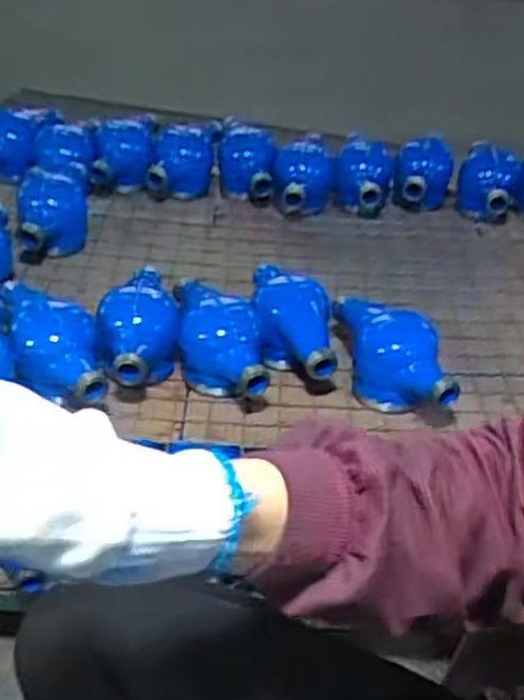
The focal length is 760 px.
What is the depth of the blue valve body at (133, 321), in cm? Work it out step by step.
Opposite edges: (142, 268), (141, 388)
Actual size ≈ 12.7 cm
Size in the image = √((142 − 141)² + (388 − 268)²) = 120 px
Distance from the camera = focal length × actual size ÷ size in the image = 760 × 12.7 ÷ 120 = 80.4 cm
